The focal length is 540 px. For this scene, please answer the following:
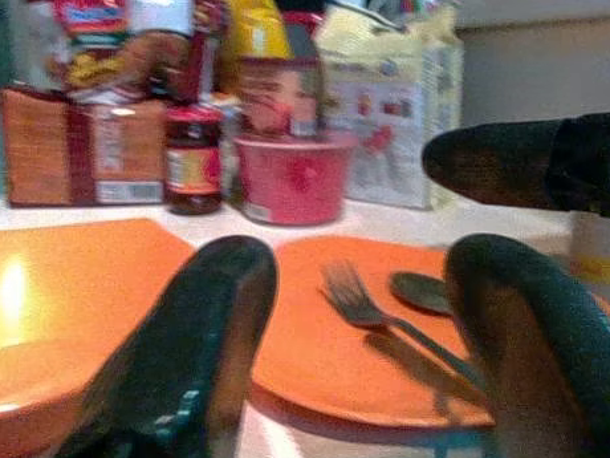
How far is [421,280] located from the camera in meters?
0.355

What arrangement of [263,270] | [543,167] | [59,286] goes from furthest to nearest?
[59,286] → [543,167] → [263,270]

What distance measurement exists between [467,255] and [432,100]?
47.8cm

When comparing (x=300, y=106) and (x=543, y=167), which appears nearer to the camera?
(x=543, y=167)

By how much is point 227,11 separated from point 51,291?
0.396 metres

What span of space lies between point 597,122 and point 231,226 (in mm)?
395

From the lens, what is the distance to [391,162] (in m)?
0.581

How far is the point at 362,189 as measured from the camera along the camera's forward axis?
0.612 meters

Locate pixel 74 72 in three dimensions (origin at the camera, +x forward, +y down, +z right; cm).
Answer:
(54.5, -15.8, -23.2)

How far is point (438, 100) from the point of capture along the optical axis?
21.55 inches

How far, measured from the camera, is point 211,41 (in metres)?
0.570

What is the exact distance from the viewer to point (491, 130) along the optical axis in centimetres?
20.0

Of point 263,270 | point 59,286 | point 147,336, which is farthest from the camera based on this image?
point 59,286

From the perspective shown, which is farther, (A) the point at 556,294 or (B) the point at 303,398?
(B) the point at 303,398

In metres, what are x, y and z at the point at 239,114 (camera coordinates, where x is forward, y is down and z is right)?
(0.569, -0.120, -0.069)

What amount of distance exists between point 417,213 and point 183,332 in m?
0.529

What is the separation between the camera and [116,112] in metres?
0.547

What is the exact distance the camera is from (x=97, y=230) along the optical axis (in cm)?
31.3

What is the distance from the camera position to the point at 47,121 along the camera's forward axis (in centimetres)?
53.4

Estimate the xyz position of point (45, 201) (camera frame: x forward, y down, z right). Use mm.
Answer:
(553, -28, -263)

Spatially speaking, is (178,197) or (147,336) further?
(178,197)

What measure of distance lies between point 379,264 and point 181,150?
0.832ft

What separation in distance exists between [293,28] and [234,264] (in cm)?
60.8
